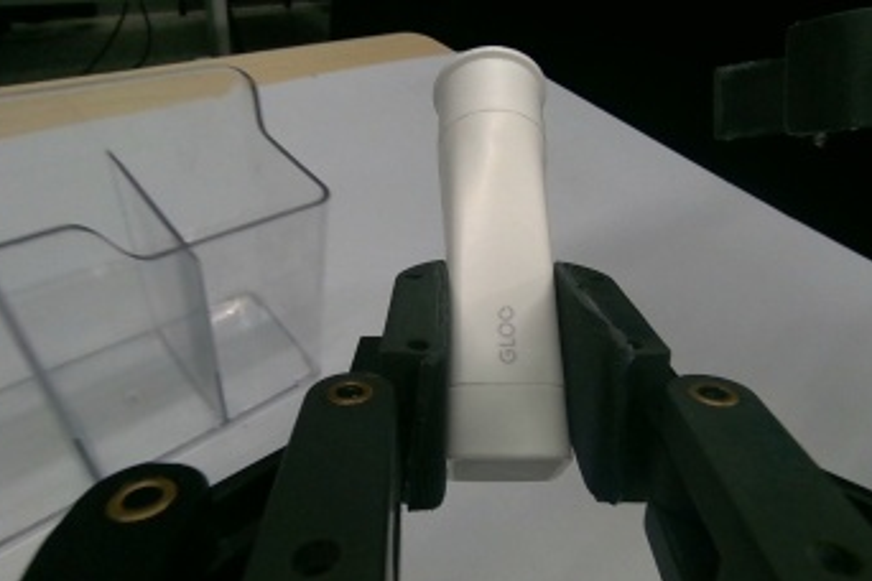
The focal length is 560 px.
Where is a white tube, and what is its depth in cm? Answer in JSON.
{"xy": [508, 442], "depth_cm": 8.8}
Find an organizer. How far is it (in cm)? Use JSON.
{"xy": [126, 210], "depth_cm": 17.6}
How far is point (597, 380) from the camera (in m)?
0.081
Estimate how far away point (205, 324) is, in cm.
16.0
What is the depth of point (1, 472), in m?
0.143
